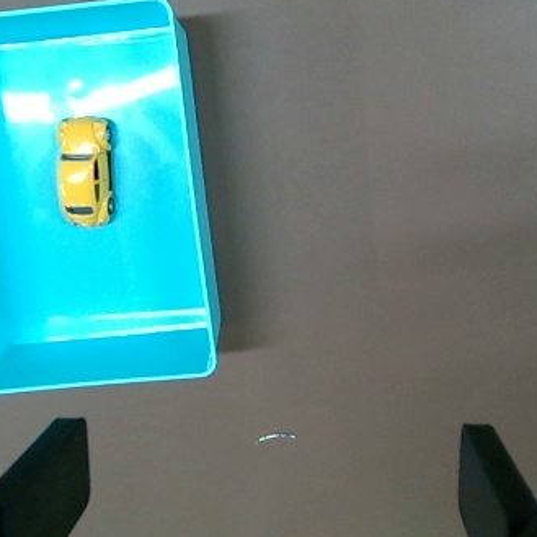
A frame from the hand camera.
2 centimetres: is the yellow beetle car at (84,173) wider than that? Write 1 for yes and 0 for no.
1
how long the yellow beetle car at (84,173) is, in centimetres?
Around 10.3 centimetres long.
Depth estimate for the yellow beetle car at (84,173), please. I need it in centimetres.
The camera is 58.8 centimetres from the yellow beetle car at (84,173).
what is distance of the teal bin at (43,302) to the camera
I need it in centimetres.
I'd estimate 64.5 centimetres.
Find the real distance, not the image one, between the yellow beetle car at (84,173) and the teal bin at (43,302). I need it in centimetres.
Best guess: 15.3 centimetres.
